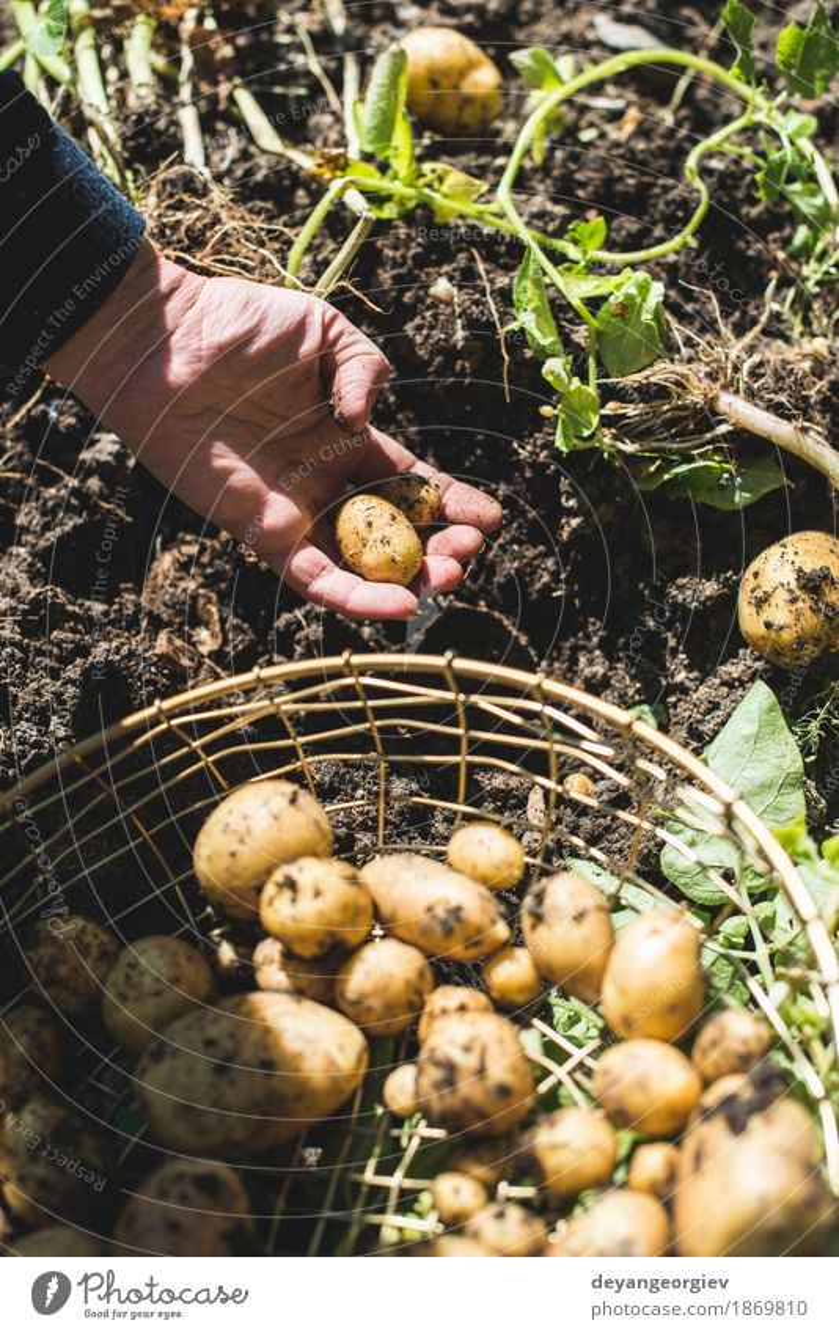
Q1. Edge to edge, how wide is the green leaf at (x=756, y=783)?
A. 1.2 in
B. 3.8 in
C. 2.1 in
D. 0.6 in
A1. C. 2.1 in

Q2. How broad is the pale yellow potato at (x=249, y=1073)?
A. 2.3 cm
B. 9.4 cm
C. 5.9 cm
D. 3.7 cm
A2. C. 5.9 cm

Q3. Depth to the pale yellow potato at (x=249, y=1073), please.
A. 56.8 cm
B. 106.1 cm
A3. A. 56.8 cm

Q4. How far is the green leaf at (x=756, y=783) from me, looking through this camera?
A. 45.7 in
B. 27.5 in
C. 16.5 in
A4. B. 27.5 in

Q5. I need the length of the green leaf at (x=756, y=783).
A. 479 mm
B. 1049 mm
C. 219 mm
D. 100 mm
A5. D. 100 mm

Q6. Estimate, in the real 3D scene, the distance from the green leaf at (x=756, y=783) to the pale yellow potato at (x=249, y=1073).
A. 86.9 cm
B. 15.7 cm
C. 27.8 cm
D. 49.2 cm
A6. C. 27.8 cm

